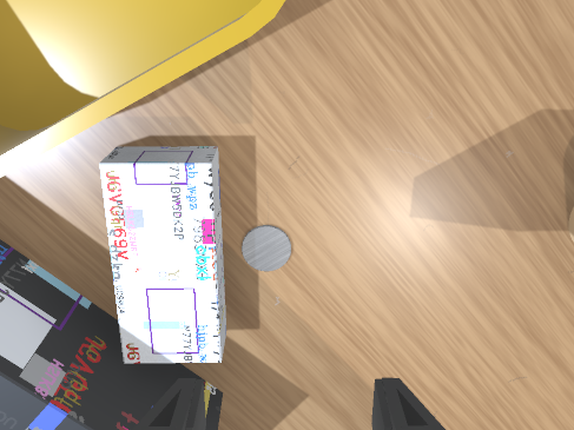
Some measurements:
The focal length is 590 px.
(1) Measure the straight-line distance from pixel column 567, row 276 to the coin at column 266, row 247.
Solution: Close to 5.9 inches.
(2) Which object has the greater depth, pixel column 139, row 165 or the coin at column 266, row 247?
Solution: The coin at column 266, row 247 is the farther one.
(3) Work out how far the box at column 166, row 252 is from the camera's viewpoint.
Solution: Its depth is about 9.9 inches.
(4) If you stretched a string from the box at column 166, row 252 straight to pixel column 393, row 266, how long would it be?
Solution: I get 4.3 inches.
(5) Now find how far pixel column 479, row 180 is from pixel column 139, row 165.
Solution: It comes to 6.0 inches.
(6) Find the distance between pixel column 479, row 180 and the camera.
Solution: That's 10.7 inches.
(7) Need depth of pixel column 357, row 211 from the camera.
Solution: Maybe 10.9 inches.
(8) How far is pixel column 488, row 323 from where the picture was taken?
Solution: Its depth is about 11.8 inches.
